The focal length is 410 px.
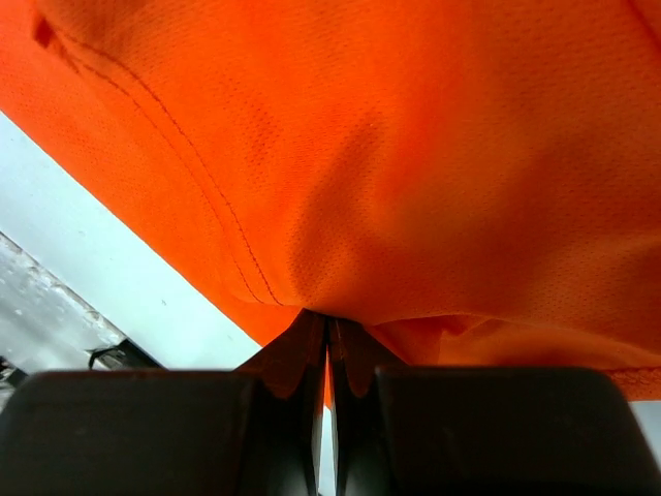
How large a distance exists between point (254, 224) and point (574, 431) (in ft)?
0.335

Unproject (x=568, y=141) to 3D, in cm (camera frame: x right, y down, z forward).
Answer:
(4.5, -2.0, 7.5)

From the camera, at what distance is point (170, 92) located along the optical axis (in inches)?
4.03

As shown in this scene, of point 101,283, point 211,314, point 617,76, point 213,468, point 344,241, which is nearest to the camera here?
point 213,468

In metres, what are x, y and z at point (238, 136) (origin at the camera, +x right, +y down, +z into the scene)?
(-0.023, -0.028, 0.104)

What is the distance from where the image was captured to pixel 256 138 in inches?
4.04

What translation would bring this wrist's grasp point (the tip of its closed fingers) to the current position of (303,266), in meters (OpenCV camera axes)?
(-0.007, -0.015, -0.033)

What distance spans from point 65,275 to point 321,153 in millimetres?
233

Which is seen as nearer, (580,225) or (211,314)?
(580,225)

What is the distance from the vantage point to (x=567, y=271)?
92 mm

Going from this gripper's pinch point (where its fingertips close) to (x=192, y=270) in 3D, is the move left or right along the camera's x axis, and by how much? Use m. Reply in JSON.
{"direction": "left", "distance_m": 0.052}

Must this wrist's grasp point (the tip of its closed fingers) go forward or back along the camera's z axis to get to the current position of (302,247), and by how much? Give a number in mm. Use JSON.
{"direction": "back", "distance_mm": 36}

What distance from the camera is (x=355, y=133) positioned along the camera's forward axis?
0.092 meters

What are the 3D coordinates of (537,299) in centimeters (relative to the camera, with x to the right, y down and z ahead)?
(5.2, 1.3, 9.9)

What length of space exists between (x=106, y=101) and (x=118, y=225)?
0.267 feet

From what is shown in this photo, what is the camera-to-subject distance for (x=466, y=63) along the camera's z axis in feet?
0.241

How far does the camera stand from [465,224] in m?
0.094

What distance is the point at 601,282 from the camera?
9.0 cm

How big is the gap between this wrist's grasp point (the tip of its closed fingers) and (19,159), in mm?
153

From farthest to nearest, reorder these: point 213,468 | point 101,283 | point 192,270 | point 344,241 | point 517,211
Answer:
point 101,283
point 192,270
point 344,241
point 517,211
point 213,468

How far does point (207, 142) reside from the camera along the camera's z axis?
0.110 meters

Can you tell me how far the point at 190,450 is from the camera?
0.106ft

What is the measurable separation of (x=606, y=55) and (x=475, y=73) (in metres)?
0.020

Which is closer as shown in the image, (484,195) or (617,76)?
(617,76)

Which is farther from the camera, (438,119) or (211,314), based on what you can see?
(211,314)

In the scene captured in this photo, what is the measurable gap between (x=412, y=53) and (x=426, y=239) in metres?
0.043
